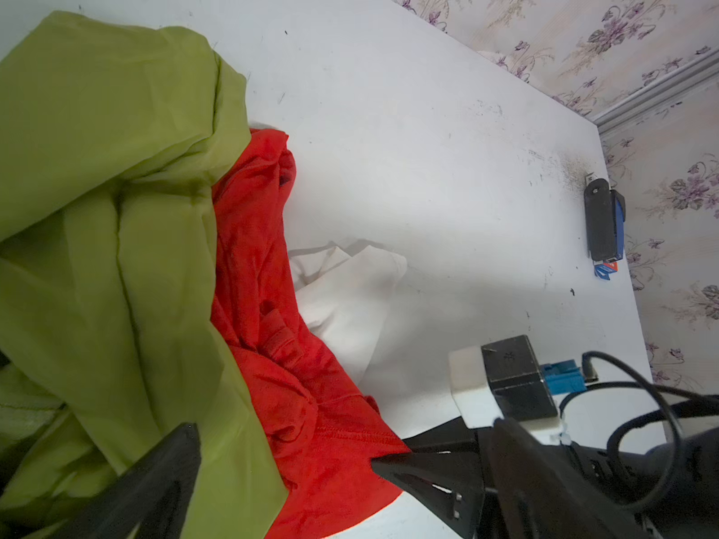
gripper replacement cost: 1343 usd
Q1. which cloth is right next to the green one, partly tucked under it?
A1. the red cloth is next to the green one and partly under it.

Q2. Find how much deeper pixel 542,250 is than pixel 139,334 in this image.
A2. 0.389m

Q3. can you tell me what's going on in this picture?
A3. a robot arm with a black gripper is reaching toward a pile of fabric on a white table, with a stapler near the far edge and floral wallpaper behind.

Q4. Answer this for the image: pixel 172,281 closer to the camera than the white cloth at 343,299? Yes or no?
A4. yes

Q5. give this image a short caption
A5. a robot gripper reaches for crumpled fabric on a white tabletop.

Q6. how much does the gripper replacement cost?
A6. the gripper replacement costs 1343 usd.

